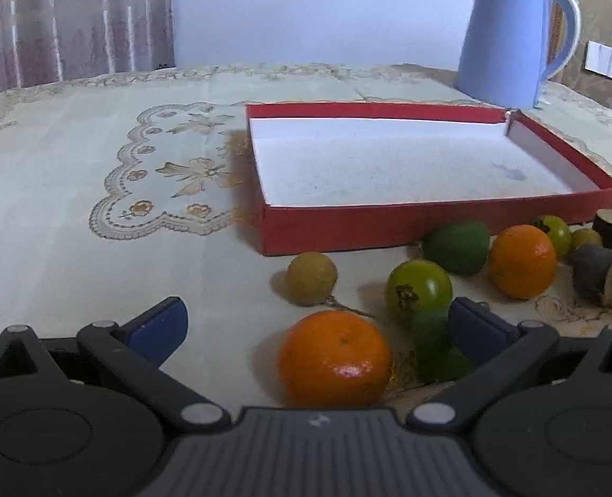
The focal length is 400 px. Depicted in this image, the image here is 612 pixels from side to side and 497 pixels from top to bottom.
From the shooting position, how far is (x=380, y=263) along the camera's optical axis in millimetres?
235

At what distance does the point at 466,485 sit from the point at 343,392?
0.317ft

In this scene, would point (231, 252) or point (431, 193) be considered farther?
point (431, 193)

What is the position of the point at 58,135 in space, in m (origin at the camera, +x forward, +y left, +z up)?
(0.377, 0.286, 0.121)

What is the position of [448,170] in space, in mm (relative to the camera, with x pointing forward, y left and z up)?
(341, -130, 69)

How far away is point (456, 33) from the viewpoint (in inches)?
40.59

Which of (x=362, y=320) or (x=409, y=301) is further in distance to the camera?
(x=409, y=301)

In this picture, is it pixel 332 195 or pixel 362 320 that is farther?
pixel 332 195

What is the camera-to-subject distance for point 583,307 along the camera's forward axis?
7.81 inches

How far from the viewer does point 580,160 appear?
1.055 ft

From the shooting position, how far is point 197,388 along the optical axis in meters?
0.160

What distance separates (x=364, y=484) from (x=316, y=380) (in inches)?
3.69

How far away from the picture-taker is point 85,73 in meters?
0.870

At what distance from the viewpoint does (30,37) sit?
2.278 feet

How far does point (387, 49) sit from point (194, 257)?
3.732 ft

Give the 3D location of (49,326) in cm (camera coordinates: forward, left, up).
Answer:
(17.5, 13.5, -4.5)

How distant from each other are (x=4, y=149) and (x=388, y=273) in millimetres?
429

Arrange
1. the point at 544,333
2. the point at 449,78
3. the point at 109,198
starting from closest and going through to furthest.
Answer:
the point at 544,333
the point at 109,198
the point at 449,78

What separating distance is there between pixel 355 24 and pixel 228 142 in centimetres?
96.3

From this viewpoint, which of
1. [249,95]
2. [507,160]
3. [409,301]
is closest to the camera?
[409,301]

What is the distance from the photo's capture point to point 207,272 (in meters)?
0.222

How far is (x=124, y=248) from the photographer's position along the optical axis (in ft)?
0.767

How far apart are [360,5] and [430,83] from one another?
630 mm
